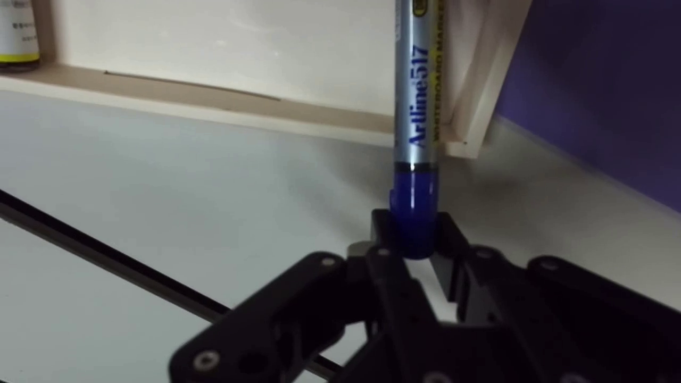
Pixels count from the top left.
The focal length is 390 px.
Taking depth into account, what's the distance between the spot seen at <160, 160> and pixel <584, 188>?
22.2 cm.
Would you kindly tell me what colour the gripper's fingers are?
The gripper's fingers are black.
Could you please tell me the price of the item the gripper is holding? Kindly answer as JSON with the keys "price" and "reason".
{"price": null, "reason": "The price can't be told from this photo."}
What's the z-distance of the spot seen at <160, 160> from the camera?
20.1 cm.
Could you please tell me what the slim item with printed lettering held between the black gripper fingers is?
A whiteboard marker
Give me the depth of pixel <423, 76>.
13.8 cm.
